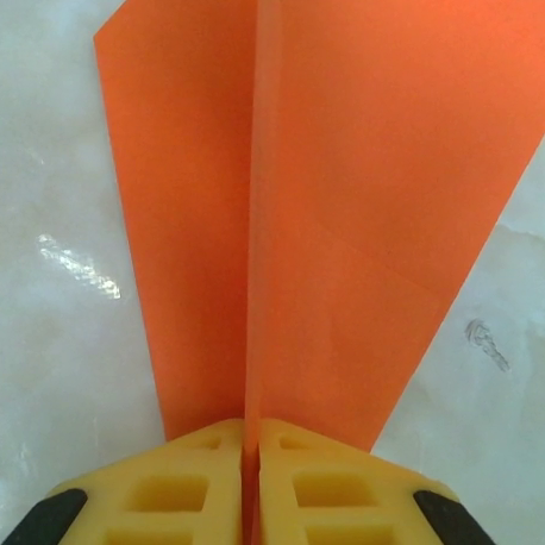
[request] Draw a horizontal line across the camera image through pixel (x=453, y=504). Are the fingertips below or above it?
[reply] The fingertips appear above pixel (x=453, y=504) in the camera image.
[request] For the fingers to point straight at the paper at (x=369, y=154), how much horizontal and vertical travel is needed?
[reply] I'd say 0.026 metres to the right and 0.049 metres up.
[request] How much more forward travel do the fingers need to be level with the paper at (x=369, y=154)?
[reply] Something like 0.035 metres.
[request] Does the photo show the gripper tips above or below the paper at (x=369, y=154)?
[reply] In the photo, the gripper tips are below the paper at (x=369, y=154).
